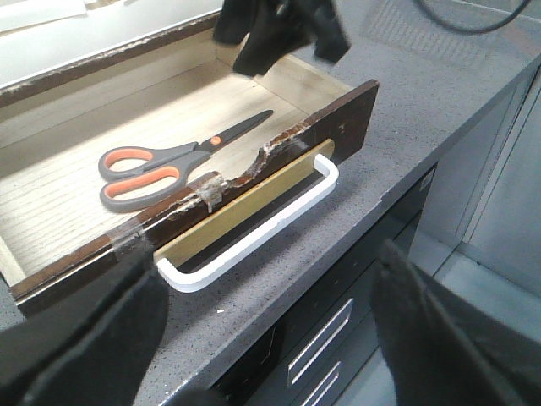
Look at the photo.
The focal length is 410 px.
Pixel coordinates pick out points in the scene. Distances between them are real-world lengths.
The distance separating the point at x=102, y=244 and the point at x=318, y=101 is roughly 26.5 centimetres.
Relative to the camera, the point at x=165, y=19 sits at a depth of 38.8 centimetres.
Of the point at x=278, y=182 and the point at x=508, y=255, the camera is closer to the point at x=278, y=182.
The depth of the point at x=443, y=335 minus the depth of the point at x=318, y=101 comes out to -34.5 centimetres.
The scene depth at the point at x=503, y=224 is 118.2 centimetres.
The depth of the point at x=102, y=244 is 24.0 centimetres.
